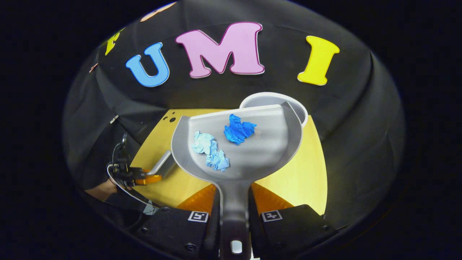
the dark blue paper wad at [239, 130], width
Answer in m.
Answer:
0.045 m
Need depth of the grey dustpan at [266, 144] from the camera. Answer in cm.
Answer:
17.1 cm
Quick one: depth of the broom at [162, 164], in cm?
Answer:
33.8 cm
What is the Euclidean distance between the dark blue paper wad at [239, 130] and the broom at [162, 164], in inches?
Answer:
12.7 in
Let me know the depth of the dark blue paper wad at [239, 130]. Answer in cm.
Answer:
18.7 cm
